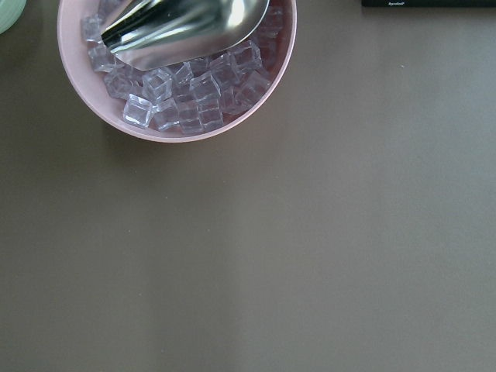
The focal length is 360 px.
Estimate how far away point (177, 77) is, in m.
0.34
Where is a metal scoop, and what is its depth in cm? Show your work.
Position in the image: (187, 23)
Endpoints: (101, 35), (249, 35)
Span in the image = 249 - 101 = 148 px
True span ≈ 13.5 cm
Distance from the camera = focal length * true span / span in the image = 360 * 13.5 / 148 = 32.8 cm
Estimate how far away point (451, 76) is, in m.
0.39
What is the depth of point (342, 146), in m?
0.39
